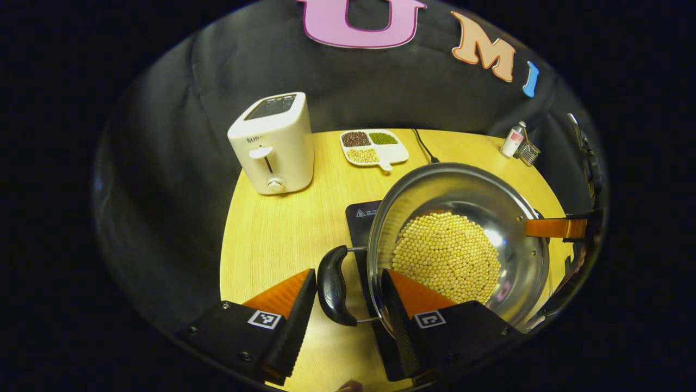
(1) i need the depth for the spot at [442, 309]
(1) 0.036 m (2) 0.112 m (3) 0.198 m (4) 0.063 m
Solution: (4)
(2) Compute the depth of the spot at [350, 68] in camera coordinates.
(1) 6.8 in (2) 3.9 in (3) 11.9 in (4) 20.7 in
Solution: (3)
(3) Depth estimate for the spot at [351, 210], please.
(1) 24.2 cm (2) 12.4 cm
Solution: (1)
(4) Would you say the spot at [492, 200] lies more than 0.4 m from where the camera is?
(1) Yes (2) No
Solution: (2)
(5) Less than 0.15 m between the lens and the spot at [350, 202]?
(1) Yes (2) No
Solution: (2)
